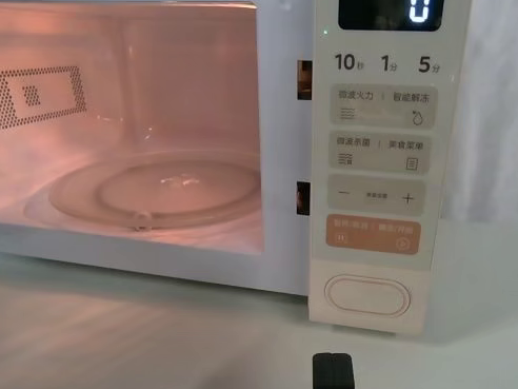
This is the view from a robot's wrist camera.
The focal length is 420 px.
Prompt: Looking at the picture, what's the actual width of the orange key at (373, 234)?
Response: 2.2 cm.

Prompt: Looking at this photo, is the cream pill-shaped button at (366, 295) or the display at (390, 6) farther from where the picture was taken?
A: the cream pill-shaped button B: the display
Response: A

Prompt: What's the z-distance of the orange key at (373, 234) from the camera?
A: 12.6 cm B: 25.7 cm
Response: B

